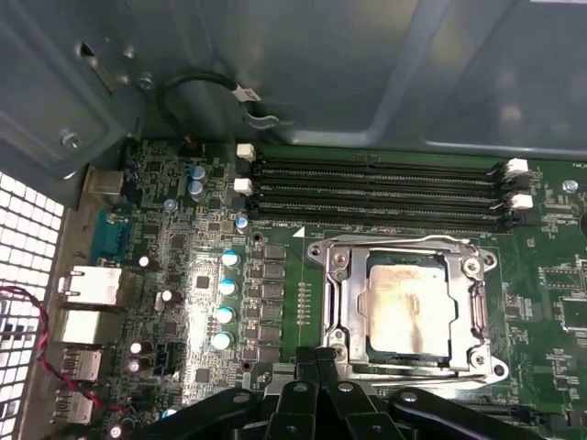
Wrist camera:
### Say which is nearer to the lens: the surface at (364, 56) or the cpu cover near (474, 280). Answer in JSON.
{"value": "surface at (364, 56)"}

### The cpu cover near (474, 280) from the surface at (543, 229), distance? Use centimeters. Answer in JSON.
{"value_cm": 5.4}

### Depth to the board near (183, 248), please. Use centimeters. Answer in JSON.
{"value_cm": 19.6}

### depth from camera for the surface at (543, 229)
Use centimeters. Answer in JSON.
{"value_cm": 20.2}

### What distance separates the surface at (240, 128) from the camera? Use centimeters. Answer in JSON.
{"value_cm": 20.2}

